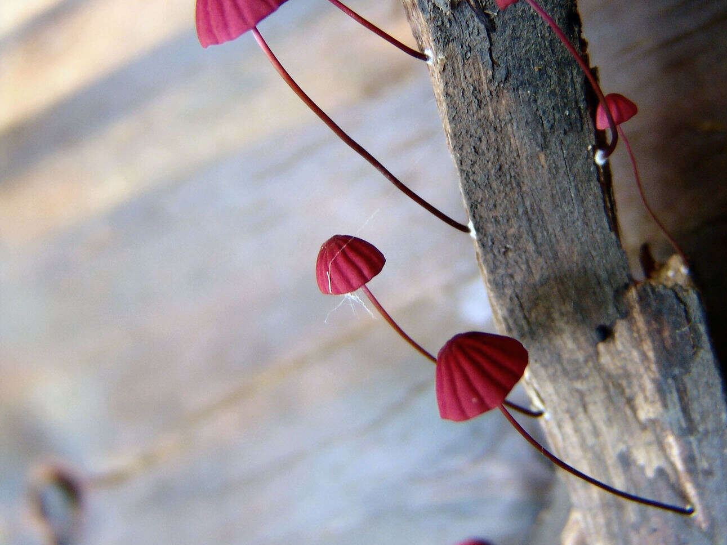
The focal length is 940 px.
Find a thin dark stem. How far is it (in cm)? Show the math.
Location: (349, 141)
Edges: (253, 32), (467, 231)
Size in the image = sqrt((467 - 253)^2 + (231 - 32)^2) = 292 px
Actual size: about 2.4 cm
Depth = focal length * actual size / size in the image = 940 * 2.4 / 292 = 7.7 cm
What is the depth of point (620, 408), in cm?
8.1
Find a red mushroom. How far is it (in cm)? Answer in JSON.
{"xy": [241, 14], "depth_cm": 7.3}
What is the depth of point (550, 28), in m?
0.076
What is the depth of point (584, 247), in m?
0.079
